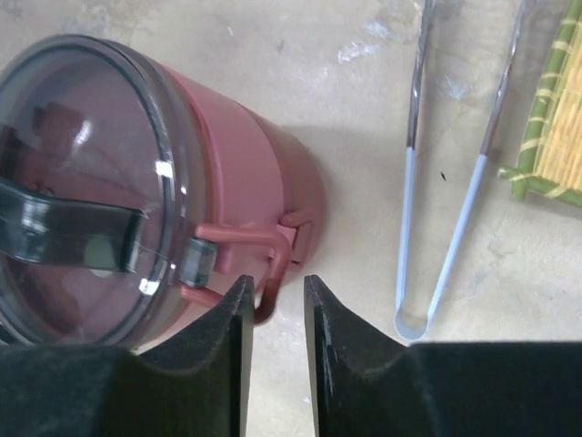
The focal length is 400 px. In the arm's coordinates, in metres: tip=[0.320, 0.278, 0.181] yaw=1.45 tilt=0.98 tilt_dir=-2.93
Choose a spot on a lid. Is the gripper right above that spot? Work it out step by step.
Lid: at (85, 125)
Going straight down, the gripper lands at: (376, 275)
Error right in the picture ≈ -0.079 m
Error up in the picture ≈ 0.069 m
Picture right, in the arm's axes = (cos(yaw), sin(yaw)) = (cos(1.45), sin(1.45)) = (0.121, 0.993)
Picture up, in the arm's axes = (-sin(yaw), cos(yaw)) = (-0.993, 0.121)
Move = error right · picture right + error up · picture up = -0.079 · (0.121, 0.993) + 0.069 · (-0.993, 0.121) = (-0.078, -0.070) m
New position = tip + move = (0.320, 0.278) + (-0.078, -0.070) = (0.242, 0.208) m
Length of the move = √((-0.078)² + (-0.070)²) = 0.105 m
Lined up (within 0.02 m)? 0.105 ≥ 0.02, so no
